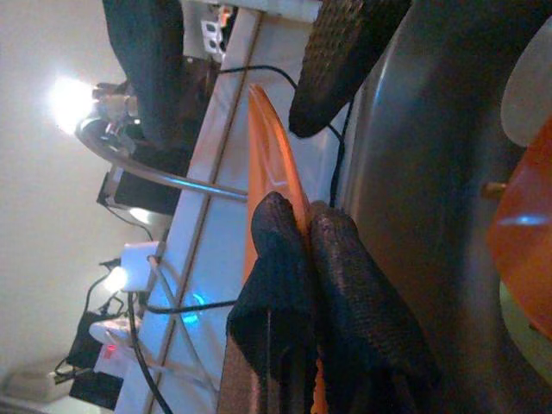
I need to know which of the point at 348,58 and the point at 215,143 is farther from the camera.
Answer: point at 215,143
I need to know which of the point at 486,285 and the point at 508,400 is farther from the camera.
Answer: point at 486,285
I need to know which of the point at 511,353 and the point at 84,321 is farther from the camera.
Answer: point at 84,321
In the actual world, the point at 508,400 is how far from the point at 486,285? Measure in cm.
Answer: 11.6
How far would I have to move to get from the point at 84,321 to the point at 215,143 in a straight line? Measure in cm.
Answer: 33.2
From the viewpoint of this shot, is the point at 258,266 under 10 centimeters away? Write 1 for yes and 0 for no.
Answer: 1
